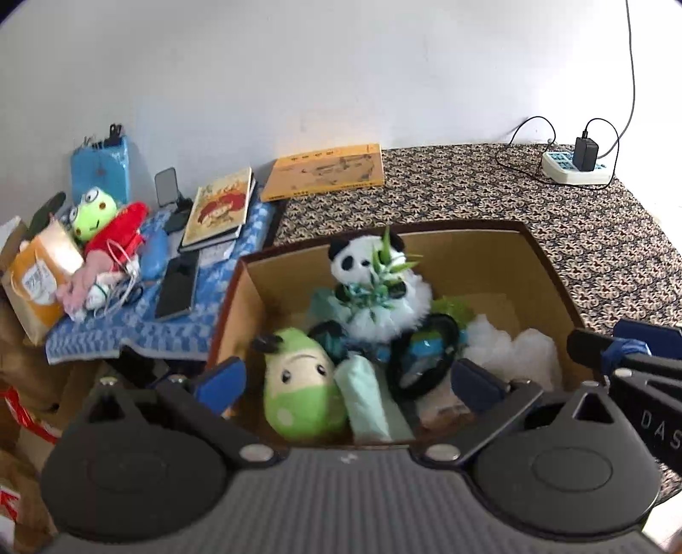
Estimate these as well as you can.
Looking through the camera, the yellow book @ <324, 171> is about 636 millimeters away.
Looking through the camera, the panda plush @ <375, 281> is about 286 millimeters away.
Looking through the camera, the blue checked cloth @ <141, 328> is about 438 millimeters away.
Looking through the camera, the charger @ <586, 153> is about 455 millimeters away.
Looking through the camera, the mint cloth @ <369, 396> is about 240 millimeters away.
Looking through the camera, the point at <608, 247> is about 393 millimeters away.
